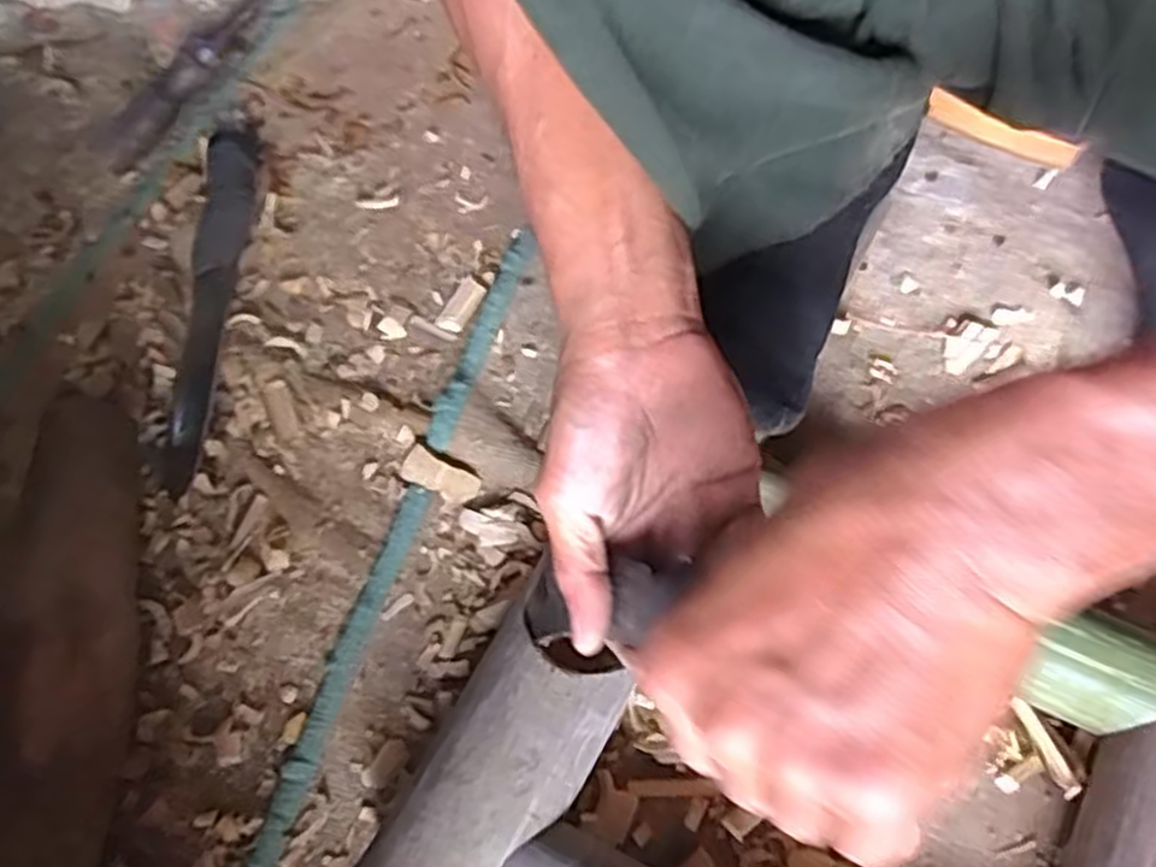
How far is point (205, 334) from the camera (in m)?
0.551
